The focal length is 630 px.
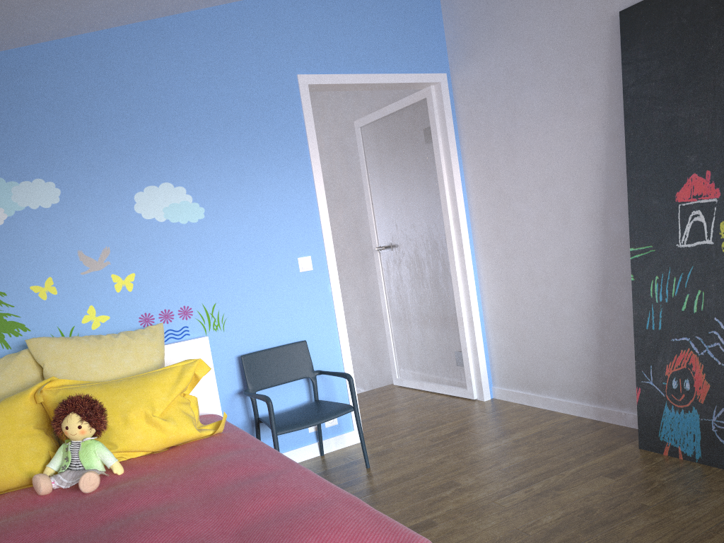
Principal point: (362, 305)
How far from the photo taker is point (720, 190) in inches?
98.9

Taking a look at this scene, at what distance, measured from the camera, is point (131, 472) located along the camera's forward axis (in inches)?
88.6

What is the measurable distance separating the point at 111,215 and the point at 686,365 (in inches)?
107

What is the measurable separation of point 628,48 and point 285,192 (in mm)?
1825

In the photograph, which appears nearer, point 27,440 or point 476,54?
point 27,440

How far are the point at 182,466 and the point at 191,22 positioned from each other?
7.35 feet

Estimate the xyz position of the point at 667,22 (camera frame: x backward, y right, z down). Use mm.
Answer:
(-2652, 1293, -1202)

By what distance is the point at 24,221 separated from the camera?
9.34ft

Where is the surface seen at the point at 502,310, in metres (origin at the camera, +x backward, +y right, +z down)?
(-3.96, 0.89, 0.03)

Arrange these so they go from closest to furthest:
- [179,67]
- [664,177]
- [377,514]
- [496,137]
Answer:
[377,514] < [664,177] < [179,67] < [496,137]

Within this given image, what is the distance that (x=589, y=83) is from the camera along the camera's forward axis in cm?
310

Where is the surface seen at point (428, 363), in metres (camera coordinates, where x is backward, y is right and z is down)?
(-4.55, 0.49, 0.42)

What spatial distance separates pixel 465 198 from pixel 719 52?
5.82 ft

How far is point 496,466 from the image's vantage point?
9.88 feet

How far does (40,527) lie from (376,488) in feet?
5.00

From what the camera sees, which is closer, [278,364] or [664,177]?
[664,177]

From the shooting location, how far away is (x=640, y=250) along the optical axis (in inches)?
112

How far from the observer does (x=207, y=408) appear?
3.18 m

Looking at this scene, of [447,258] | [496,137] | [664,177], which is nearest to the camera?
[664,177]

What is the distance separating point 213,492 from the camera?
1.96 meters

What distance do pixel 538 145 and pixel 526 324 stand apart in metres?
1.06

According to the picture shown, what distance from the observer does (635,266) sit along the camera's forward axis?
9.46 ft

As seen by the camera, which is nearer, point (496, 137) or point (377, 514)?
point (377, 514)
